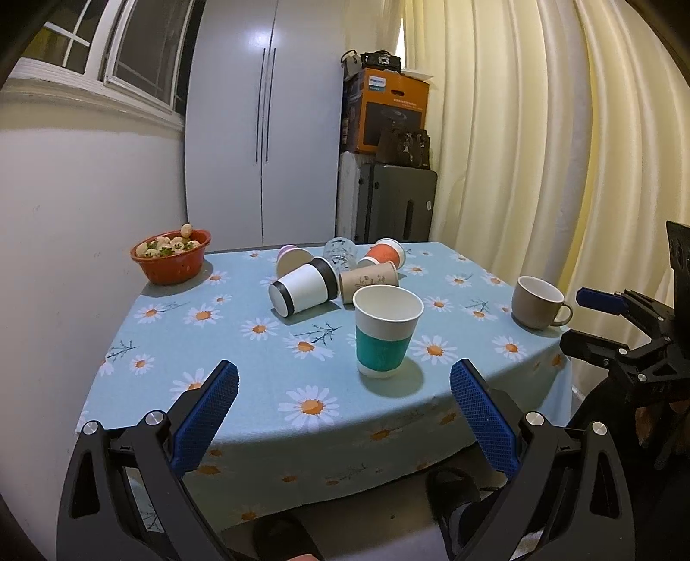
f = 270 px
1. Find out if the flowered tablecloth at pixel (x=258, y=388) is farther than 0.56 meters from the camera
No.
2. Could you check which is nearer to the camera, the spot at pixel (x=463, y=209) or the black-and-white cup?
The black-and-white cup.
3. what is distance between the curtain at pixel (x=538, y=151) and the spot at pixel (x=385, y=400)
1.078 meters.
